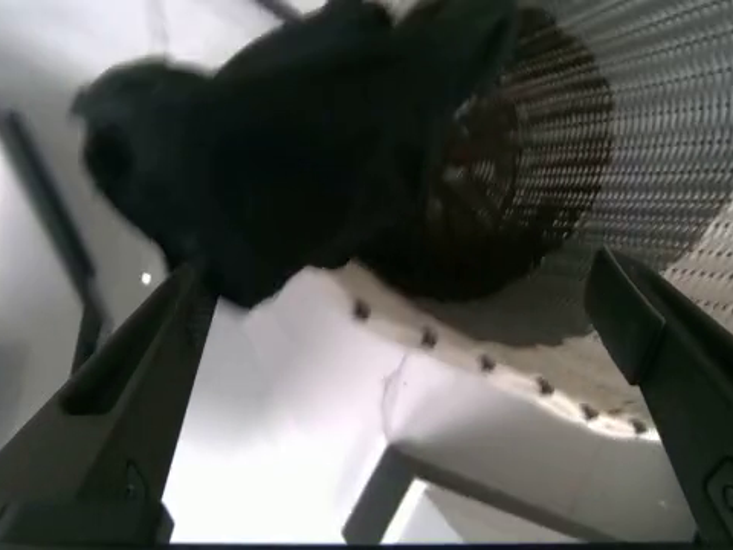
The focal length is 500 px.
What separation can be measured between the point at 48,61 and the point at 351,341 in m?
0.477

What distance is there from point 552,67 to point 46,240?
596 millimetres

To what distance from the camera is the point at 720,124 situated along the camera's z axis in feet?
1.607

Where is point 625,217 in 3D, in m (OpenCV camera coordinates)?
(0.283, -0.063, 0.539)

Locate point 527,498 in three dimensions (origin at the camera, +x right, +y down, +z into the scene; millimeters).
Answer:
(272, 378, 833)

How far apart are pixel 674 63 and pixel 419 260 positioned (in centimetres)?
35.1

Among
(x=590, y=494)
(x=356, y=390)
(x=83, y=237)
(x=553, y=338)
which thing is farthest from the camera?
(x=590, y=494)

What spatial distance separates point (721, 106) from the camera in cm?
48.5

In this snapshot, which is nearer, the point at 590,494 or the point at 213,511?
the point at 213,511

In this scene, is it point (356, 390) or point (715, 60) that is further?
point (356, 390)

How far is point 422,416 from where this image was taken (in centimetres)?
74.0

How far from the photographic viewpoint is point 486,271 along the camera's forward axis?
2.050 ft

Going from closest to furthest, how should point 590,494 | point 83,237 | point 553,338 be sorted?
point 553,338, point 83,237, point 590,494

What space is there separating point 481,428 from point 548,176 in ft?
1.305

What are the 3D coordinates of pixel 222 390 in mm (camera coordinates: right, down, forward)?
(-186, 148, 638)

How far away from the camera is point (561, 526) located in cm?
86.0

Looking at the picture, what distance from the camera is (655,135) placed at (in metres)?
0.548

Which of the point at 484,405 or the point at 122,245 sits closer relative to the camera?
the point at 122,245

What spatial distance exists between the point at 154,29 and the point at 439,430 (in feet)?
2.126

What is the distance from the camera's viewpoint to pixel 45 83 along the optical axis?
521 mm

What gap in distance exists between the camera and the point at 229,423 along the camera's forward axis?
648mm

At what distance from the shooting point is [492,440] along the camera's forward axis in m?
0.789

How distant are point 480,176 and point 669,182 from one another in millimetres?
226
